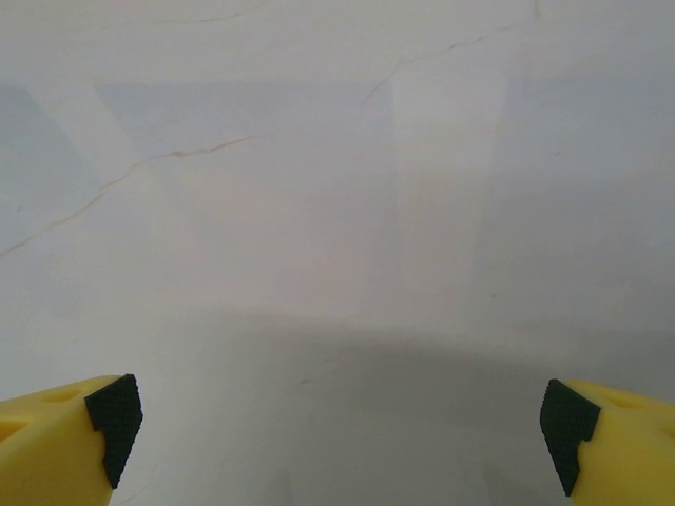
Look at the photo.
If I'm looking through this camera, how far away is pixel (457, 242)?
Around 17.9 centimeters.
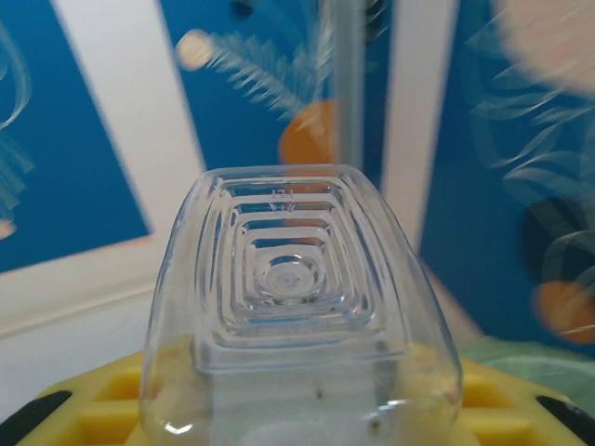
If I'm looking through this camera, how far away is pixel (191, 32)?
Around 52.6 centimeters.
